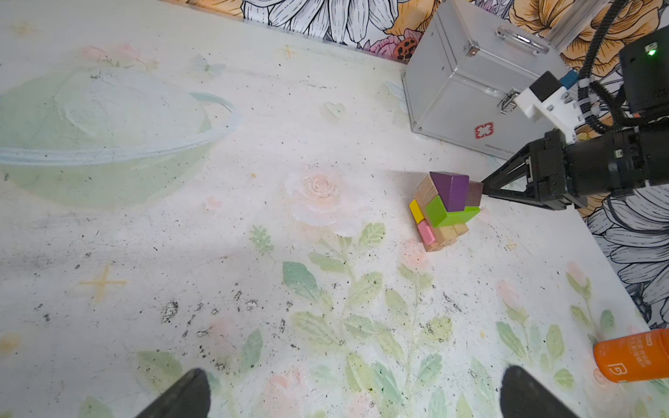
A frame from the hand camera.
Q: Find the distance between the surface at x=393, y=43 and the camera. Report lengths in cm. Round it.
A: 66
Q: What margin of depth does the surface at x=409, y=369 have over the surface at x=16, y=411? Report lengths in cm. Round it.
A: 10
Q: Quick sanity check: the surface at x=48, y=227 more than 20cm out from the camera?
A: Yep
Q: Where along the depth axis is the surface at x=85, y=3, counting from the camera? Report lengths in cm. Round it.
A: 44
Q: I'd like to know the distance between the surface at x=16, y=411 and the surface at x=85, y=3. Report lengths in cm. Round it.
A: 46
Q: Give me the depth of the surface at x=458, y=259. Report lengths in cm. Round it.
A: 42
